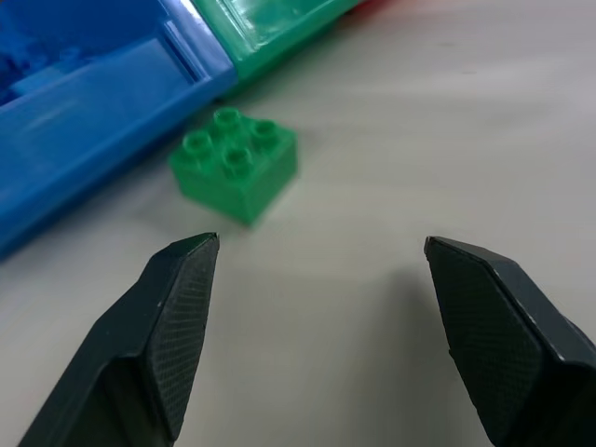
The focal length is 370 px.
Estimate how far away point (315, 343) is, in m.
0.099
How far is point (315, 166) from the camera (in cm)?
15.1
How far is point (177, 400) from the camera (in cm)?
6.8
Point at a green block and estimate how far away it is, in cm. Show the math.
Position in the image: (235, 171)
Opposite edges: (184, 136), (285, 186)
Size in the image = sqrt((285 - 184)**2 + (186 - 136)**2) = 113 px
Real size ~ 4.0 cm
Distance from the camera = focal length * real size / size in the image = 370 * 4.0 / 113 = 13.1 cm
